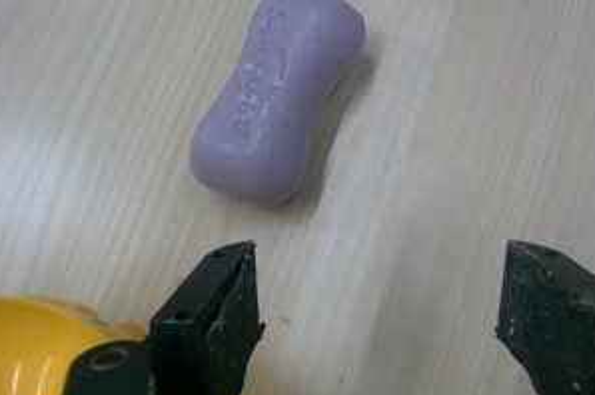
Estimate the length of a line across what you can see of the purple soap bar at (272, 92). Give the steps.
Physical size ~ 3.8 cm
Opposite edges: (232, 74), (319, 113)
Size in the image = sqrt((319 - 232)**2 + (113 - 74)**2) = 95 px
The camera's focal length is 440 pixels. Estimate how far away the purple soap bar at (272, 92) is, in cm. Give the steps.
Depth = focal length * physical size / size in the image = 440 * 3.8 / 95 = 17.6 cm
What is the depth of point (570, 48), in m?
0.180
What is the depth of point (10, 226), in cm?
21.8
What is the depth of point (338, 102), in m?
0.196
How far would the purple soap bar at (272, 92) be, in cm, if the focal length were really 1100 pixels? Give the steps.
Depth = focal length * physical size / size in the image = 1100 * 3.8 / 95 = 44.0 cm
